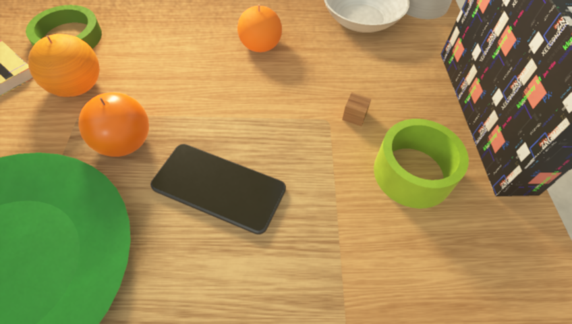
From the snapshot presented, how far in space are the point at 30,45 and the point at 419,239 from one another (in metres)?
0.618

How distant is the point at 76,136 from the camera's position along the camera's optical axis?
48.4 cm

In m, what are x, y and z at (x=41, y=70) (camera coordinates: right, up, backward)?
(-0.300, 0.112, -0.464)

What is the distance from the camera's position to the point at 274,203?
43.0 centimetres

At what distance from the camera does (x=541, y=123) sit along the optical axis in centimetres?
37.4

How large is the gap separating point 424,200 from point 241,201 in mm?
207

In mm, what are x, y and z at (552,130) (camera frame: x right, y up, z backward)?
(253, 30, -359)

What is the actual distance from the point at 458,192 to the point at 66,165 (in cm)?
46.3

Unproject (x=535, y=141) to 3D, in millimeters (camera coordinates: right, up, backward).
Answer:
(252, 21, -382)

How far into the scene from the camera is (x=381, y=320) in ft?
1.221

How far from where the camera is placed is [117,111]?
1.383ft

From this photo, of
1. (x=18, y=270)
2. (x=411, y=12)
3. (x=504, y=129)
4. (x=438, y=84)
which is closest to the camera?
(x=18, y=270)

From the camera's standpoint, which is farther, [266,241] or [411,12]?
[411,12]

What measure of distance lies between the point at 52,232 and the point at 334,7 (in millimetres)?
521

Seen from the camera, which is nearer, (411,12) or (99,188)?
(99,188)

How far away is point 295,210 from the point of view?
43.5cm

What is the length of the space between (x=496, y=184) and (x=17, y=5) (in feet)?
2.537

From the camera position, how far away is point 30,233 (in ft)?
1.334

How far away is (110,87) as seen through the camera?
0.533m

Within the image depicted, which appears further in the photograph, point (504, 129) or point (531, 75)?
point (504, 129)

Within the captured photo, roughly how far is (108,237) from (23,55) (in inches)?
13.97

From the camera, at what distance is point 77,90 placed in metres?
0.493

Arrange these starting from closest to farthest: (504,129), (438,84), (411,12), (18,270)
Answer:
1. (18,270)
2. (504,129)
3. (438,84)
4. (411,12)
